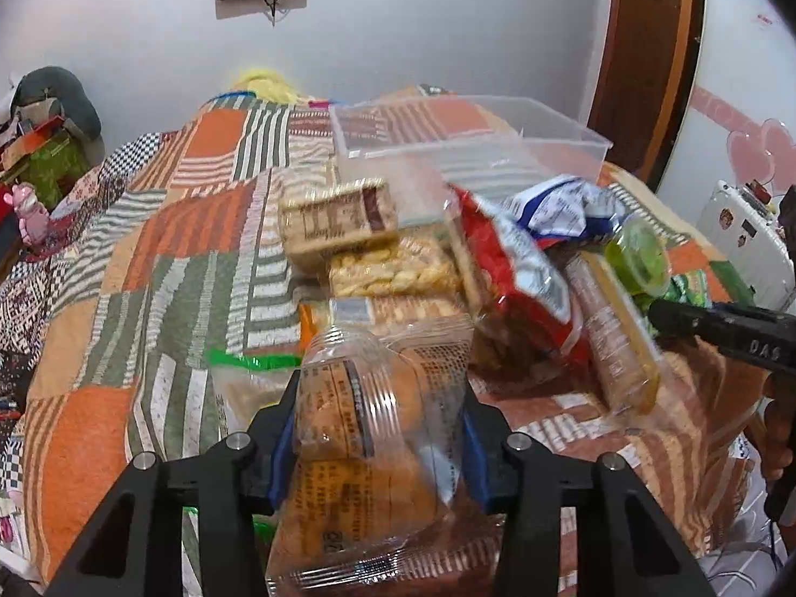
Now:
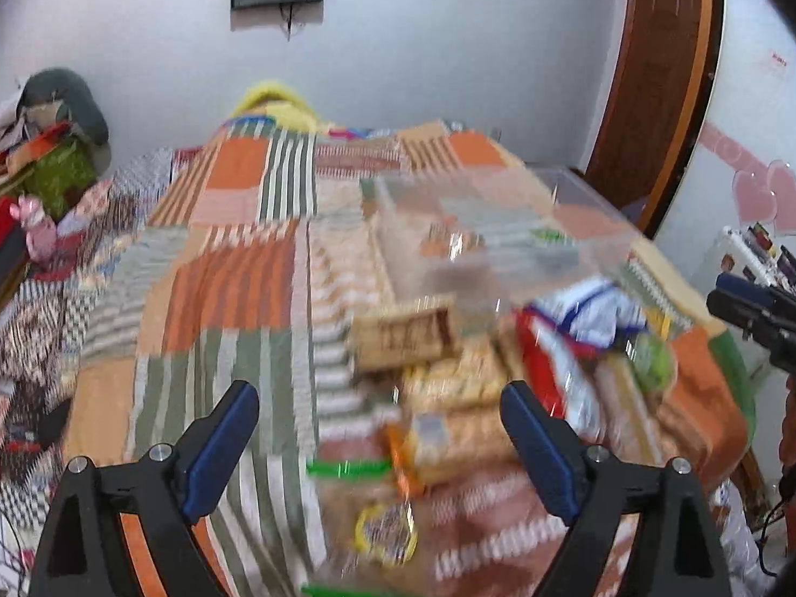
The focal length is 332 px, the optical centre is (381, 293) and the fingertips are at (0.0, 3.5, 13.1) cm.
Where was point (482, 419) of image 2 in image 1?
[416, 305]
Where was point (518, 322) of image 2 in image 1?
[461, 204]
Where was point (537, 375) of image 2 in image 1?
[478, 244]
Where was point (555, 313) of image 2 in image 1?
[513, 210]
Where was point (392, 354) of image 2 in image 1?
[316, 239]
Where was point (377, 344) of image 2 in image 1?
[300, 229]
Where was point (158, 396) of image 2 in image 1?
[113, 328]
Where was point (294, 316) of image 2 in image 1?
[244, 240]
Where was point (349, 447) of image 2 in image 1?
[275, 350]
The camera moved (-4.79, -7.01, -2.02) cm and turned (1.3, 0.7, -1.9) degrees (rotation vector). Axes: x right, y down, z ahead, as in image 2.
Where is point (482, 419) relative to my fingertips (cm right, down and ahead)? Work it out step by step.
In image 1: (416, 305)
Lens distortion: too large to triangulate
Estimated depth ≈ 19.4 cm
Right of the camera ≈ 6.4 cm
Down from the camera ≈ 8.0 cm
From the fingertips = (right, down, depth) - fingertips = (6.4, 8.0, 19.4) - (0.0, 3.5, 13.1) = (6.4, 4.5, 6.3) cm
Between the fingers? no
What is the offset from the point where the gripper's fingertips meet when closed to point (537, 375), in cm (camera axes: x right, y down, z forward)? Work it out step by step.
In image 1: (478, 244)
Lens distortion: too large to triangulate
Estimated depth ≈ 18.5 cm
Right of the camera ≈ 9.6 cm
Down from the camera ≈ 5.0 cm
From the fingertips = (right, down, depth) - fingertips = (9.6, 5.0, 18.5) - (0.0, 3.5, 13.1) = (9.6, 1.5, 5.4) cm
Between the fingers? no
